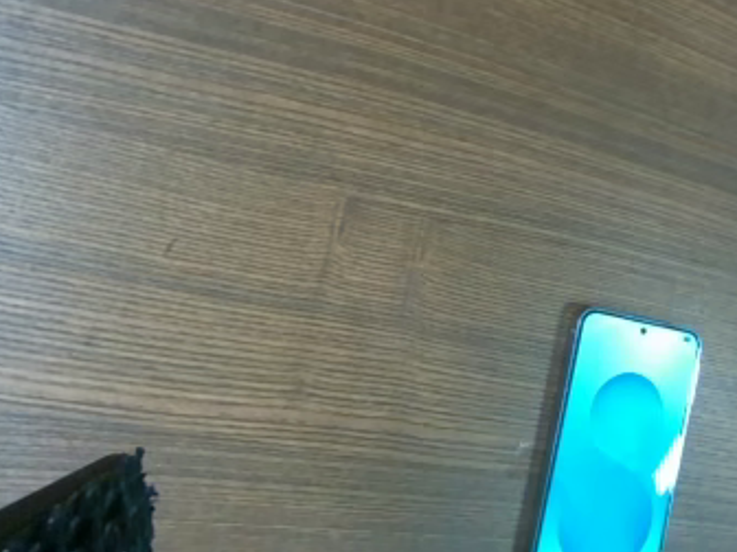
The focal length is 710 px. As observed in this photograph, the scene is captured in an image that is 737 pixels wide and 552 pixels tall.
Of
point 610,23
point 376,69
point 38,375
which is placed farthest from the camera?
point 610,23

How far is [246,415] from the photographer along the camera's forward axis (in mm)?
292

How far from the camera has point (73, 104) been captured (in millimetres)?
275

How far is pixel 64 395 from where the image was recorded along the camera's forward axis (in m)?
0.277

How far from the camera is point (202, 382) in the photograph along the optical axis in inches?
11.34

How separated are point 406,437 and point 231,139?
0.142 m

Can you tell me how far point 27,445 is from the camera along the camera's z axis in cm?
27.5

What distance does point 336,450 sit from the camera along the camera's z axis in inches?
11.84

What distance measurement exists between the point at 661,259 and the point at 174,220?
22.4 centimetres

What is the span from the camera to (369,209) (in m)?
0.302

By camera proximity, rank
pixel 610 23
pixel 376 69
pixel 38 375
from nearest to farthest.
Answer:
pixel 38 375
pixel 376 69
pixel 610 23

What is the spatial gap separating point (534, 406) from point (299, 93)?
17.1cm

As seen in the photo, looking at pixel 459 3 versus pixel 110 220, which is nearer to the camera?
pixel 110 220

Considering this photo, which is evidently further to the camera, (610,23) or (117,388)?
(610,23)

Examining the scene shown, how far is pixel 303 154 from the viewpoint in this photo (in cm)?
29.5

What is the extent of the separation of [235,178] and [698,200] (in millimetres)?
225

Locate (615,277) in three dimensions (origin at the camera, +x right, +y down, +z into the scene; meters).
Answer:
(0.119, 0.001, 0.330)

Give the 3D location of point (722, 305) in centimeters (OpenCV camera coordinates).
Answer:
(18.4, 1.6, 34.6)

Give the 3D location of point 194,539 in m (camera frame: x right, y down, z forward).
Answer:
(-0.064, 0.100, 0.289)

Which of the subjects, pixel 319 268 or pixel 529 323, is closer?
pixel 319 268

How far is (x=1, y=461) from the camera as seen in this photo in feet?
0.897

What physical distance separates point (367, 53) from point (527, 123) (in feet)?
0.257

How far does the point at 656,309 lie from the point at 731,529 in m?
0.127
